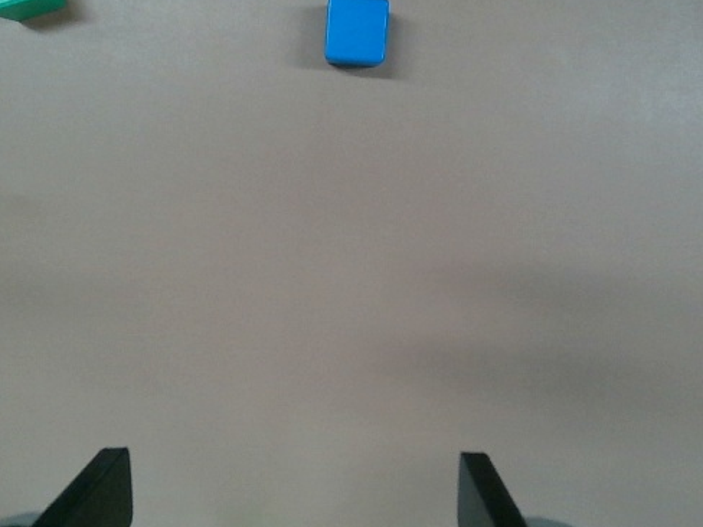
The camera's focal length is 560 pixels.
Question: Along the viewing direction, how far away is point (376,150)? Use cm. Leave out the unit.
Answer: 52.4

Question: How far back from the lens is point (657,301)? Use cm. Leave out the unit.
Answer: 56.7

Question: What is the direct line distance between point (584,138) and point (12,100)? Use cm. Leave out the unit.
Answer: 53.6

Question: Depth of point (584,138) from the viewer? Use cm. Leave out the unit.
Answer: 52.3

